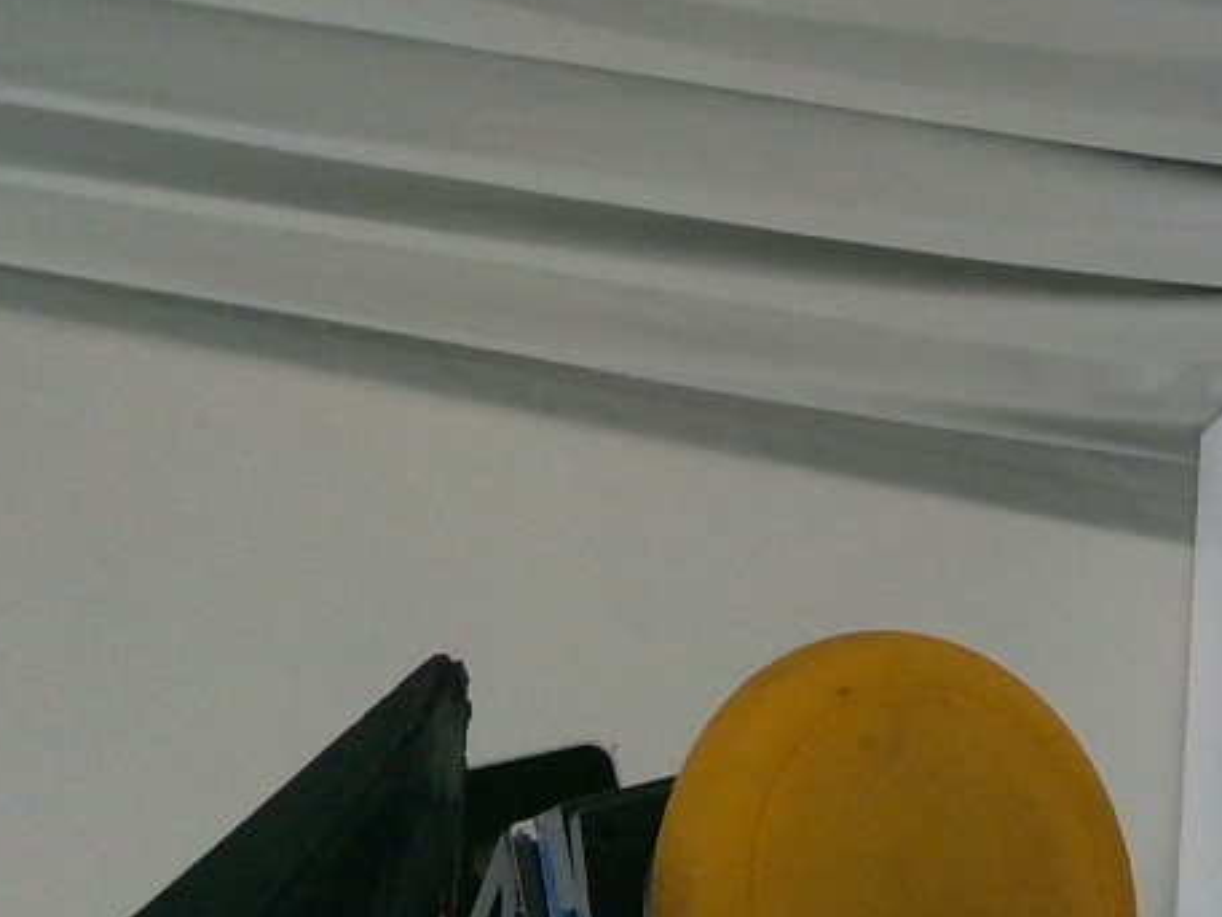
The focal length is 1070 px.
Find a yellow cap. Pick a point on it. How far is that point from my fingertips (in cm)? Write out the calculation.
Where the fingertips would meet: at (857, 660), depth ≈ 10.0 cm
Yellow cap: at (891, 853), depth ≈ 8.2 cm
Ahead = object depth - fingertip depth = 8.2 - 10.0 = -1.8 cm
Right of the fingertips ≈ 0.1 cm
Down from the fingertips ≈ 1.1 cm
Straight-line distance = √(ahead² + right² + down²) = √((-1.8)² + 0.1² + 1.1²) = 2.1 cm
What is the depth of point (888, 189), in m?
0.582
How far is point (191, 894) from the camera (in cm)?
6.9
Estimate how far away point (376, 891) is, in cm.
8.0
